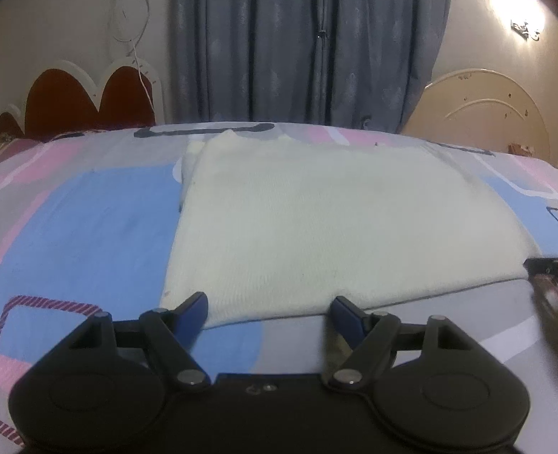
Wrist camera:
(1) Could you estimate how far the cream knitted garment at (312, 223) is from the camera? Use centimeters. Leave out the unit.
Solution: 19
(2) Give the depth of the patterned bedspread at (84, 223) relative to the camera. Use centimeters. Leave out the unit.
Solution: 20
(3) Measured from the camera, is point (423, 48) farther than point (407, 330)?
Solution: yes
